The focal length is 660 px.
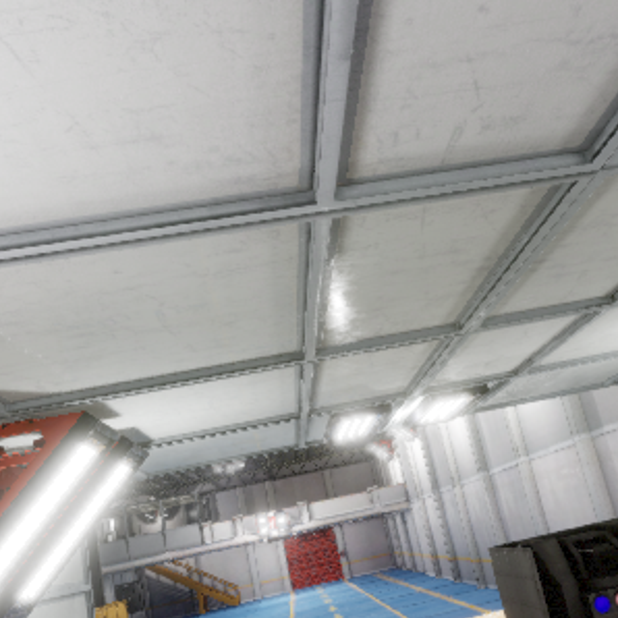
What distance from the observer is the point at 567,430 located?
15608 millimetres

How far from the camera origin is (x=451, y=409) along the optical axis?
725 centimetres

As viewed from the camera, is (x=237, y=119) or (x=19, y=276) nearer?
(x=237, y=119)

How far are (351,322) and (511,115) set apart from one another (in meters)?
1.90

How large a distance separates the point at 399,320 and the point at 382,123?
2.07 meters

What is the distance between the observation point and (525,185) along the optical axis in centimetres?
250

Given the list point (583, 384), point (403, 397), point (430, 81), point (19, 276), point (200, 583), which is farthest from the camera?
point (200, 583)

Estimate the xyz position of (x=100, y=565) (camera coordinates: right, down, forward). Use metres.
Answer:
(-10.23, 12.84, 32.82)

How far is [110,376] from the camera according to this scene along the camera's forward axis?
3.94 m

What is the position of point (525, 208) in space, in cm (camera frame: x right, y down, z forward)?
(94, -42, 282)

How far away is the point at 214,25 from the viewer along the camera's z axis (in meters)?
1.59

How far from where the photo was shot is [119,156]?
1.98m

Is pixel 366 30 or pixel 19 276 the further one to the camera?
pixel 19 276

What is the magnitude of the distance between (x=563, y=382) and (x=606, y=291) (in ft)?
11.9

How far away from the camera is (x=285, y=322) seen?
3.63m

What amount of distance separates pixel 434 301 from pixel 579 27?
83.0 inches

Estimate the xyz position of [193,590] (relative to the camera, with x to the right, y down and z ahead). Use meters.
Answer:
(-8.01, 20.05, 46.18)

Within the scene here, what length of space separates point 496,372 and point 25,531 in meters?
4.15

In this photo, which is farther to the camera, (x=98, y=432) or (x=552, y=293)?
(x=98, y=432)

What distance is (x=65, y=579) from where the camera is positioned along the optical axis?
6809mm

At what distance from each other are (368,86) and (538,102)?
1.97 feet

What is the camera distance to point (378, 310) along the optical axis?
3.74m

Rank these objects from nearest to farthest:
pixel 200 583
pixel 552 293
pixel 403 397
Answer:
pixel 552 293 → pixel 403 397 → pixel 200 583
